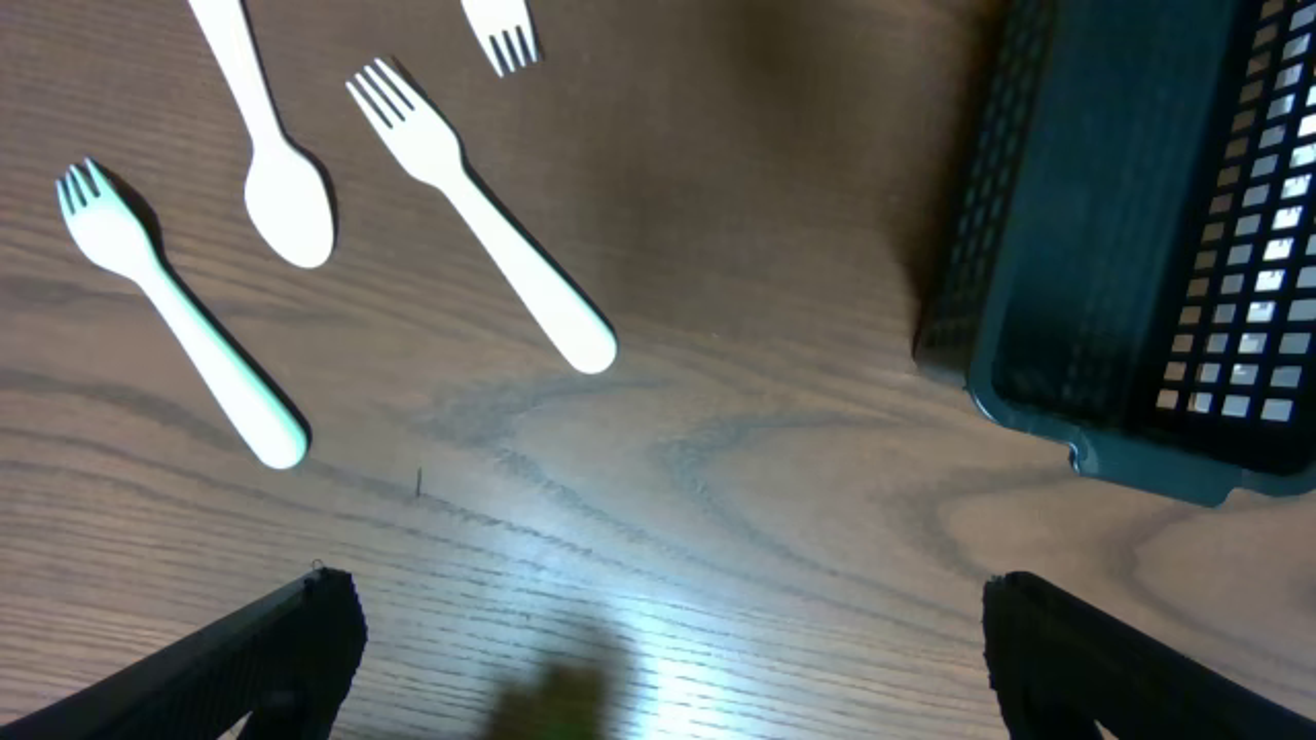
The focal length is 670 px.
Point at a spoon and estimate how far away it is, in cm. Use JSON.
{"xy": [290, 208], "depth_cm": 28.7}
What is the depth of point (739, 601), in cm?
30.0
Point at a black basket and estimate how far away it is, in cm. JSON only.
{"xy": [1121, 315], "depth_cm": 29.8}
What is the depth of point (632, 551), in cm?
29.8
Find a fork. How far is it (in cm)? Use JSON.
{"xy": [112, 239], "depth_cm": 28.2}
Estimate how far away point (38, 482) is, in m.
0.290
